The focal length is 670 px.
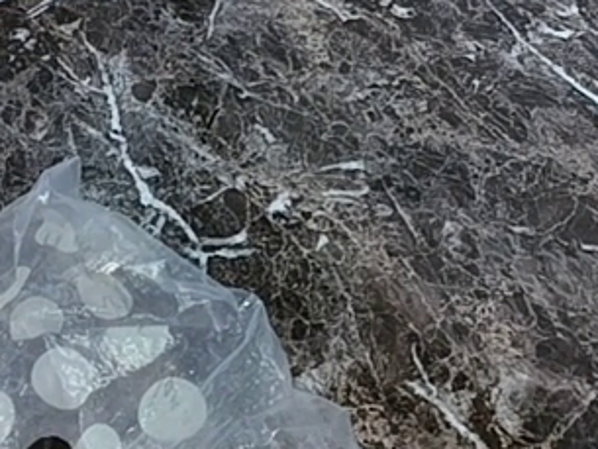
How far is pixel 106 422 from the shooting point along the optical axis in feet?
0.942

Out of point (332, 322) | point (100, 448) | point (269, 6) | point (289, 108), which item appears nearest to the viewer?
point (100, 448)

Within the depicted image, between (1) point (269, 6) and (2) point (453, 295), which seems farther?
(1) point (269, 6)

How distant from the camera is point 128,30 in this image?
0.413 meters

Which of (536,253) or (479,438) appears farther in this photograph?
(536,253)

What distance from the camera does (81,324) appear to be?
1.013 ft

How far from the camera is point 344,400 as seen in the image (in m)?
0.293

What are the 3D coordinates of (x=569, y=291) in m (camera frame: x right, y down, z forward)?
(0.134, 0.035, 0.316)

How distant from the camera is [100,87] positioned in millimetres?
388

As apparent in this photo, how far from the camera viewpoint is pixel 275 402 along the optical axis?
0.950ft

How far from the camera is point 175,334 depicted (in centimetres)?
30.4

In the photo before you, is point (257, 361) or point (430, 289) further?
point (430, 289)

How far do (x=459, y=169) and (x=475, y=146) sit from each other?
1.9cm

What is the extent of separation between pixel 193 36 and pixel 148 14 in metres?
0.040

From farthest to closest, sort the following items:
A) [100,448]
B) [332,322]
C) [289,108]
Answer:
[289,108], [332,322], [100,448]

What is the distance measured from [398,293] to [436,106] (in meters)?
0.119

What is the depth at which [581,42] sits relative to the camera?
0.403m

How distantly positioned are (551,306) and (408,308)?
7.1 cm

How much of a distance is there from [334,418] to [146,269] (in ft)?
0.368

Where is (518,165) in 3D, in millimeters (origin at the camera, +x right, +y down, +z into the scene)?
(120, -31, 354)

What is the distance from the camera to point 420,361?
0.988 ft

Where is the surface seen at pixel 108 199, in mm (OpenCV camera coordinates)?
(-101, -12, 348)

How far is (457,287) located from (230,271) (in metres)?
0.111
